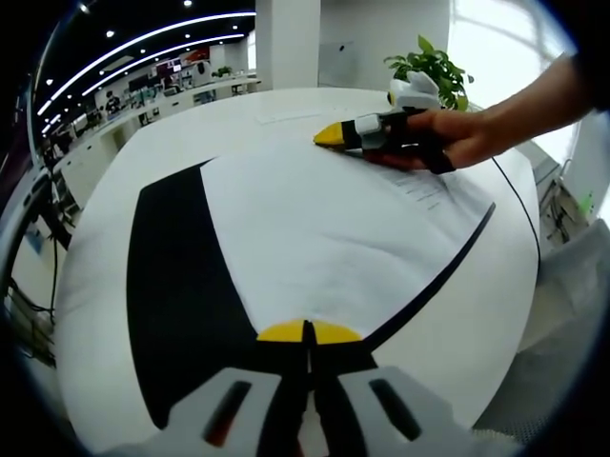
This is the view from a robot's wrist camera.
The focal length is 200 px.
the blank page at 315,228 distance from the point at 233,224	7.7 cm
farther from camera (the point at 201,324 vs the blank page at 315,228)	the blank page at 315,228
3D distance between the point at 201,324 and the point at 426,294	17.2 cm
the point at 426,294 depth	13.5 cm
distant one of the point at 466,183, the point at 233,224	the point at 466,183
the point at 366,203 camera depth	19.7 cm
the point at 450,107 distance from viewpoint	61.7 cm
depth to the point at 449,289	13.6 cm
